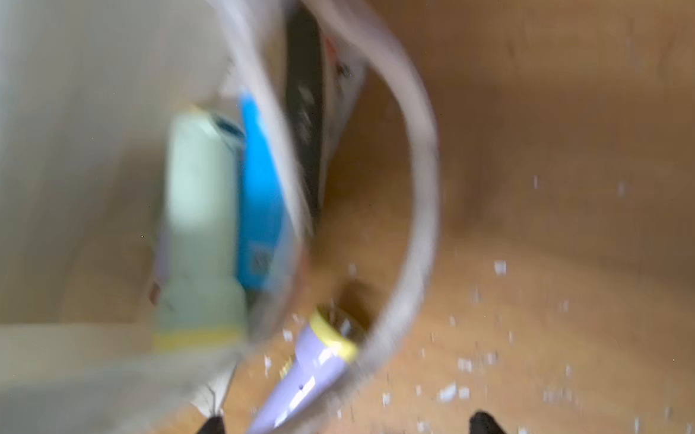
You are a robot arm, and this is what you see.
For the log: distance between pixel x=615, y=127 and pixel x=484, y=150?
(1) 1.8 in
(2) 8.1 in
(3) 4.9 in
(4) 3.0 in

(4) 3.0 in

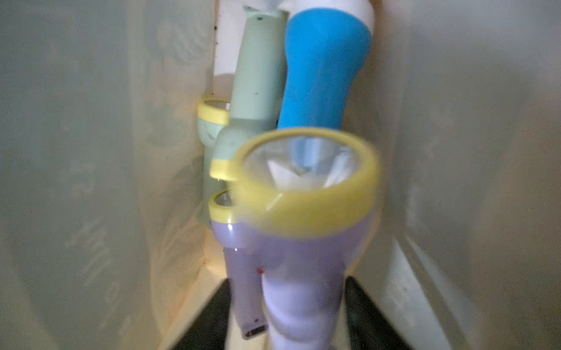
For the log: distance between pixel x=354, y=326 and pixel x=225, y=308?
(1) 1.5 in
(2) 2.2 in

(2) 2.2 in

